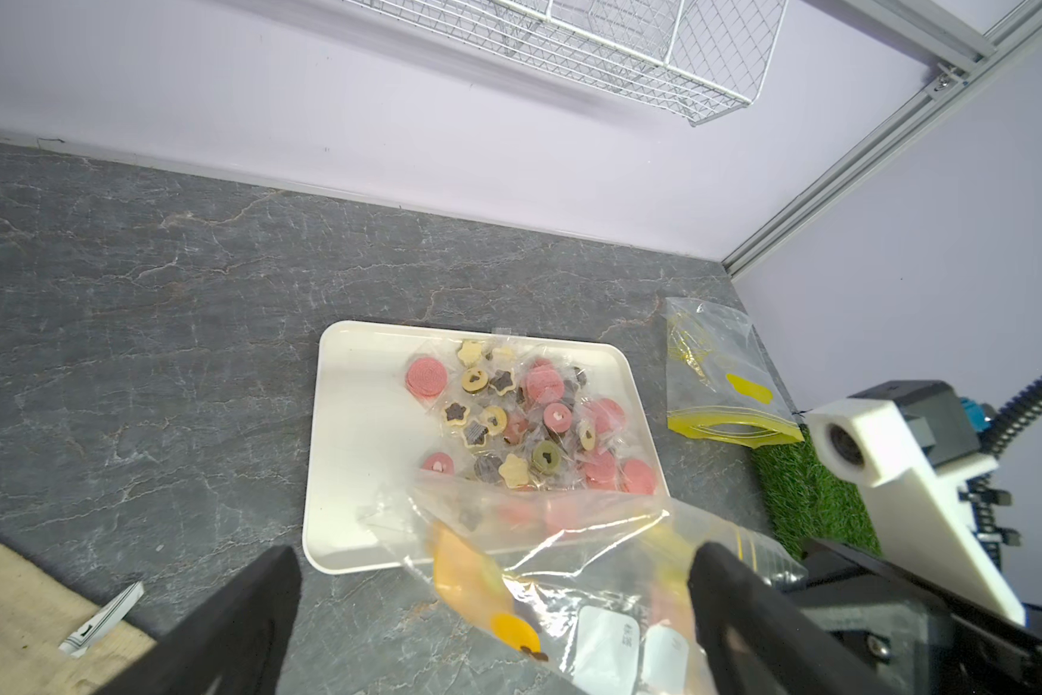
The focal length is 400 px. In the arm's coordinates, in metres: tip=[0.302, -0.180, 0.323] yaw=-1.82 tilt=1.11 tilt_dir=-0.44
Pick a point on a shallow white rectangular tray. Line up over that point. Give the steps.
Shallow white rectangular tray: pixel (354, 459)
Where the gripper would land: (348, 620)
Offset right in the image ≈ -0.018 m
Offset up in the image ≈ 0.120 m
Image right, in the arm's axes = (cos(yaw), sin(yaw)) = (cos(-1.82), sin(-1.82)) = (-0.247, -0.969)
Image up, in the arm's axes = (-sin(yaw), cos(yaw)) = (0.969, -0.247)
Move = offset right * image right + offset up * image up = -0.018 * (-0.247, -0.969) + 0.120 * (0.969, -0.247) = (0.121, -0.012) m
Goal = tip + move = (0.302, -0.180) + (0.121, -0.012) = (0.423, -0.192) m
Length of the move = sqrt(0.121^2 + (-0.012)^2) = 0.122 m
Lined up to begin with (within 0.02 m)? 0.122 >= 0.02, so no
